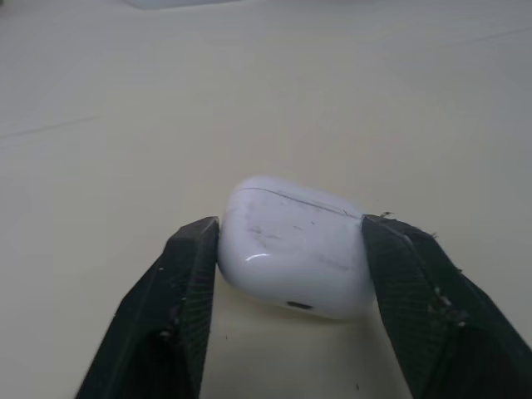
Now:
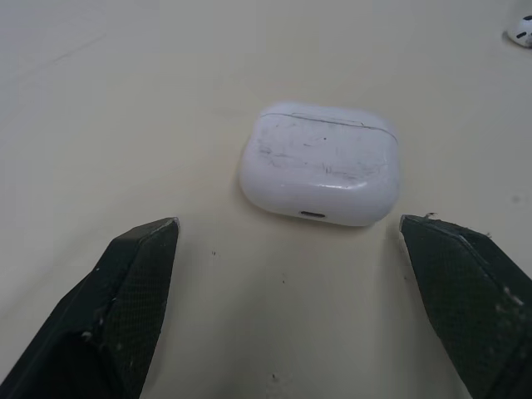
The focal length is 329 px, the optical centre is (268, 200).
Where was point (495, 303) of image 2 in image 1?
on the gripper
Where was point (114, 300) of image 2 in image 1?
on the gripper
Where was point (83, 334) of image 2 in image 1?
on the gripper
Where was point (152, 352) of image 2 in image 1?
on the gripper
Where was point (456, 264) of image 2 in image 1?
on the gripper
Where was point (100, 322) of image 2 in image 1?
on the gripper
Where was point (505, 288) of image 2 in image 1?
on the gripper
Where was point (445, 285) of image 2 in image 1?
on the gripper
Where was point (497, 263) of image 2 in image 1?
on the gripper
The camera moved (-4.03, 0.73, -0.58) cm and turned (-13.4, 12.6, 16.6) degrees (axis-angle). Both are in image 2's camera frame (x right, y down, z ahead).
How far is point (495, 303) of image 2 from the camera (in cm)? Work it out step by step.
Match in image 1: it moves with the camera, so can't triangulate
Estimated depth ≈ 6.2 cm
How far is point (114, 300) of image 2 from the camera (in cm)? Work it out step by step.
Match in image 1: it moves with the camera, so can't triangulate
Estimated depth ≈ 6.0 cm
